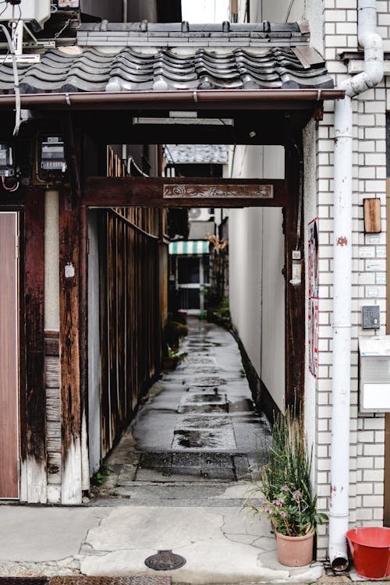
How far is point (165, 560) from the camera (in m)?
4.891
